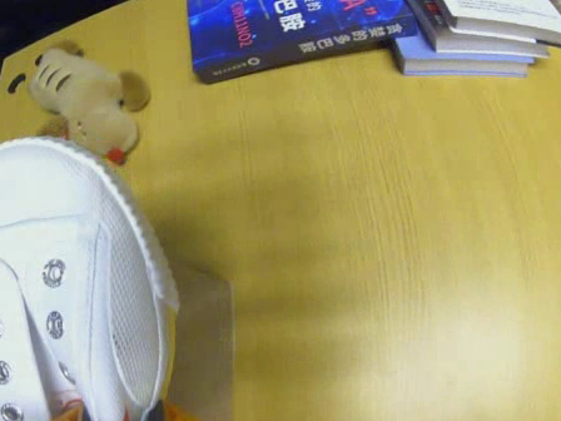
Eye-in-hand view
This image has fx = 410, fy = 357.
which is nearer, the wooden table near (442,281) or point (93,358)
point (93,358)
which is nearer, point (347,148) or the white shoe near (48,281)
the white shoe near (48,281)
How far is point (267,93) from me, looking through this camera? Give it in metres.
about 0.471 metres
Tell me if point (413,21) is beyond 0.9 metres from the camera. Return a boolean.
false
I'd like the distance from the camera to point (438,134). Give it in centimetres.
about 40.8 centimetres
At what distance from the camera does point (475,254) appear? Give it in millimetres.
about 363 millimetres
